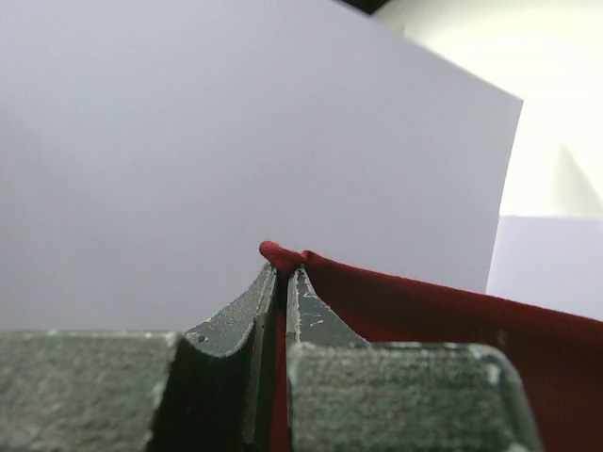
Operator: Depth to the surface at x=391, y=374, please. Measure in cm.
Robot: 3.2 cm.
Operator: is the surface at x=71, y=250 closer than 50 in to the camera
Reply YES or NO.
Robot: YES.
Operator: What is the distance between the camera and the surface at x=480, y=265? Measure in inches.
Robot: 39.8 in.
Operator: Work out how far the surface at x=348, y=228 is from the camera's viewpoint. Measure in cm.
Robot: 77.3 cm.
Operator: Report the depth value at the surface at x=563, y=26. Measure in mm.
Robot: 1018 mm.
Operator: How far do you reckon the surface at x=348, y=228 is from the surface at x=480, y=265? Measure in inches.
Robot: 18.7 in.
